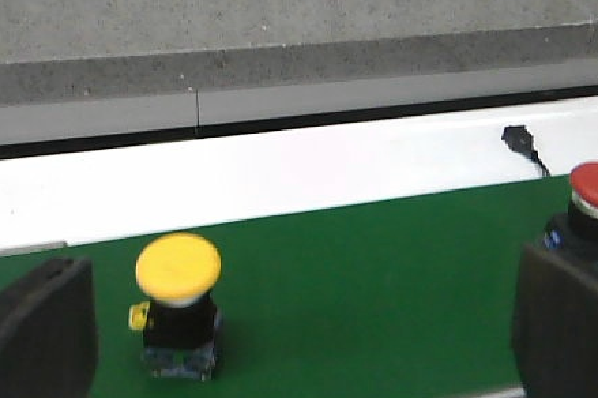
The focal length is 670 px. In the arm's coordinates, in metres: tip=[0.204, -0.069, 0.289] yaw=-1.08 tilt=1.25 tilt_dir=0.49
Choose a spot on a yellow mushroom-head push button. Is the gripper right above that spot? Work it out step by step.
Yellow mushroom-head push button: pixel (177, 301)
Spot straight below the gripper: below the picture
Gap right in the picture ≈ -0.049 m
Gap up in the picture ≈ 0.133 m
Picture right, in the arm's axes = (cos(yaw), sin(yaw)) = (cos(-1.08), sin(-1.08)) = (0.471, -0.882)
Picture up, in the arm's axes = (-sin(yaw), cos(yaw)) = (0.882, 0.471)
Move = gap right × picture right + gap up × picture up = -0.049 × (0.471, -0.882) + 0.133 × (0.882, 0.471) = (0.094, 0.106) m
Goal = tip + move = (0.204, -0.069) + (0.094, 0.106) = (0.298, 0.037) m
Length of the move = √(0.094² + 0.106²) = 0.142 m
Lined up (within 0.02 m)? 0.142 ≥ 0.02, so no
